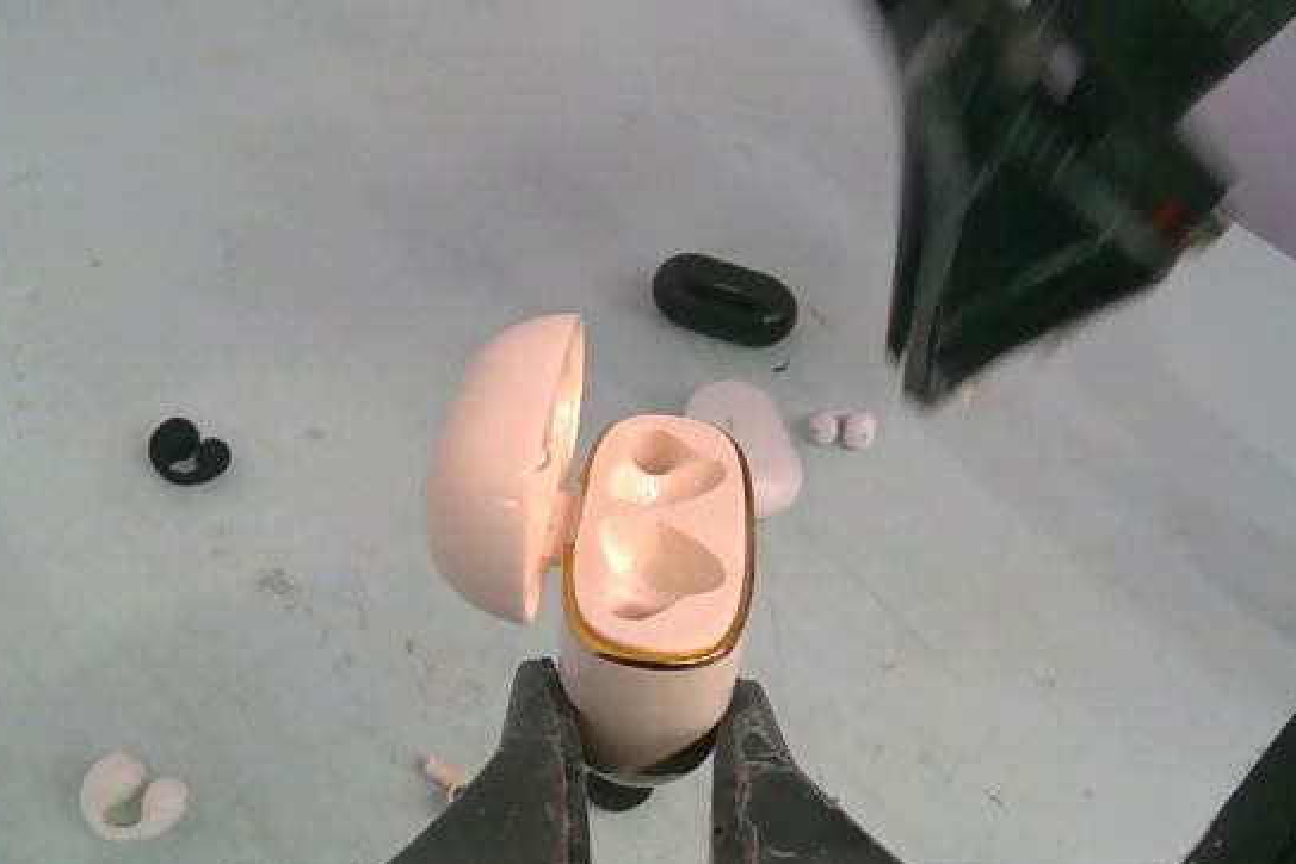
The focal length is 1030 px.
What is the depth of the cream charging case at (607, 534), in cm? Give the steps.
Real size ≈ 4.9 cm
Opposite edges: (471, 359), (731, 692)
Apparent size = sqrt((731 - 471)^2 + (692 - 359)^2) = 422 px
Distance from the camera = focal length * real size / apparent size = 1030 * 4.9 / 422 = 12.0 cm
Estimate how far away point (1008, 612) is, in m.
0.40
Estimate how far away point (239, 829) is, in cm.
29.3
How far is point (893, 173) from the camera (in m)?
0.59
